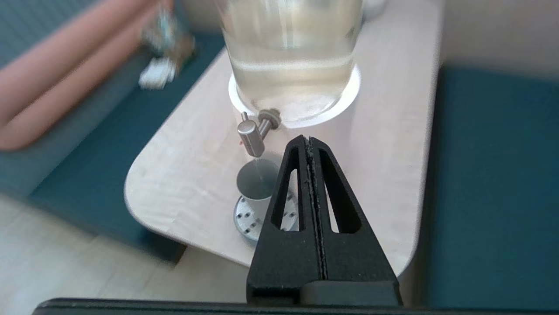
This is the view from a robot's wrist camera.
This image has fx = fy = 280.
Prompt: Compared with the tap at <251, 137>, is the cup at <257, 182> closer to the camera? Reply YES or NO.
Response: NO

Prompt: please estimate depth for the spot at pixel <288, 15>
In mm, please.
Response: 290 millimeters

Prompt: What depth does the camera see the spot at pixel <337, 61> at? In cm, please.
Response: 35.2 centimeters

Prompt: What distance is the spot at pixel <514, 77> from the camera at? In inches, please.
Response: 44.1 inches

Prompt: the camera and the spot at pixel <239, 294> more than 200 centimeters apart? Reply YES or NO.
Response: NO

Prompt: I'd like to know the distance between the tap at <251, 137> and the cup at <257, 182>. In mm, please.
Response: 100 millimeters

